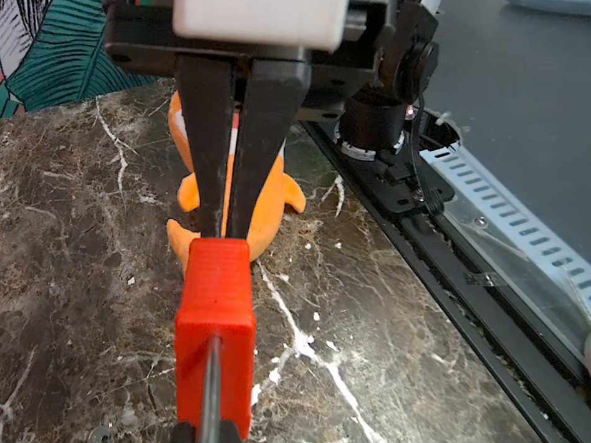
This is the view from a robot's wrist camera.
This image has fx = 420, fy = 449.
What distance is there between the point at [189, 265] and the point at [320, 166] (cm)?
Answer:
34.9 cm
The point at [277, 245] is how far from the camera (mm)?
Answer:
About 387 mm.
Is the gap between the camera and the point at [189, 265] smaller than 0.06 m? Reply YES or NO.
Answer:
NO
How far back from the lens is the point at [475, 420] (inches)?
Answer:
It's roughly 12.0 in from the lens.
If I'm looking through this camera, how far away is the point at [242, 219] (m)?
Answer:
Somewhere near 0.150 m.
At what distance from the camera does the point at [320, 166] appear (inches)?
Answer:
18.3 in from the camera.
